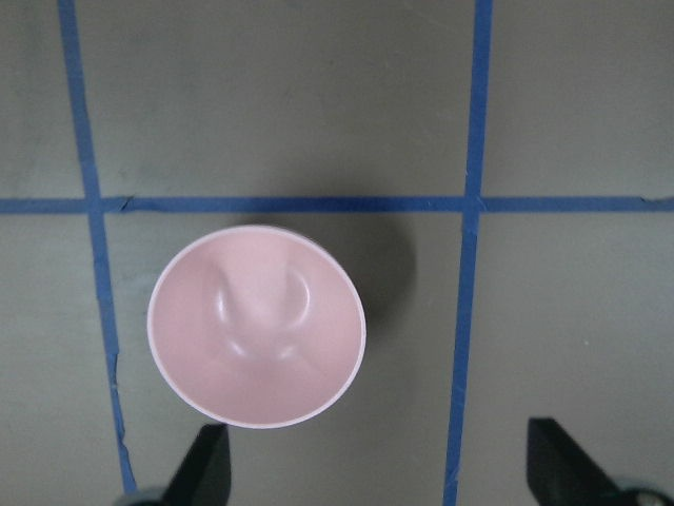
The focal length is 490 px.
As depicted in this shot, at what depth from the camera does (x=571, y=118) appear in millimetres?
287

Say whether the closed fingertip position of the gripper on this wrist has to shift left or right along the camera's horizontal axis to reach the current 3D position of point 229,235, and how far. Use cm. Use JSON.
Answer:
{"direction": "left", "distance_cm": 7.4}

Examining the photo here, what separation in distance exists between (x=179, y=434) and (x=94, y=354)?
8.2 centimetres

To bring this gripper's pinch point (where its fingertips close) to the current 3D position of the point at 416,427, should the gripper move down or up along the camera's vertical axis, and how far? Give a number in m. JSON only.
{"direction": "down", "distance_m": 0.064}

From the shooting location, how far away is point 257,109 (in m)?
0.287

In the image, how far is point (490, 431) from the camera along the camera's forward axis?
1.133 ft

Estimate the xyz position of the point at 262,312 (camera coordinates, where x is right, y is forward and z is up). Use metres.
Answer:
(-0.049, 0.320, -0.038)

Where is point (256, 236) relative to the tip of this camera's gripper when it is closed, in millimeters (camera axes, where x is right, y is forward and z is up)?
(-62, 137, 69)

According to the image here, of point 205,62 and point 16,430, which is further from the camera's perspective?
point 16,430

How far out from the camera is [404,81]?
11.10 inches

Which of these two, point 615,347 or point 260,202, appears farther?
point 615,347

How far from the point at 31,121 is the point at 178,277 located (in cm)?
13.1

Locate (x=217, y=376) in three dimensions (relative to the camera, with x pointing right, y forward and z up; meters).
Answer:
(-0.075, 0.303, -0.076)

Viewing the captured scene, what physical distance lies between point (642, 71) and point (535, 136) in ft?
0.225

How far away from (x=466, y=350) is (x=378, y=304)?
0.223 feet

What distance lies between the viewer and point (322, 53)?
10.95 inches

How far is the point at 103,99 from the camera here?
28.6 cm

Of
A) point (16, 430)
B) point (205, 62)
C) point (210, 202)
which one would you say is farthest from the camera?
point (16, 430)

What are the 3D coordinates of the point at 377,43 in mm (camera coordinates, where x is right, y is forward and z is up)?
(22, 277, 119)

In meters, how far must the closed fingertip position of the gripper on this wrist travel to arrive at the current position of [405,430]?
0.200

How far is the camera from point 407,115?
28.7 centimetres

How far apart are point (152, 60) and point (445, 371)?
10.53 inches

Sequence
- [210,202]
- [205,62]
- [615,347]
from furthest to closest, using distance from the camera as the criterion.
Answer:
1. [615,347]
2. [210,202]
3. [205,62]

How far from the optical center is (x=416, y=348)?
32.8 centimetres

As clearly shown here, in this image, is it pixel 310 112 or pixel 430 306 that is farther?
pixel 430 306

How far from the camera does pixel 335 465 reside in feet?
1.163

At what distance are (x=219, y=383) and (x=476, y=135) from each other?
21.6cm
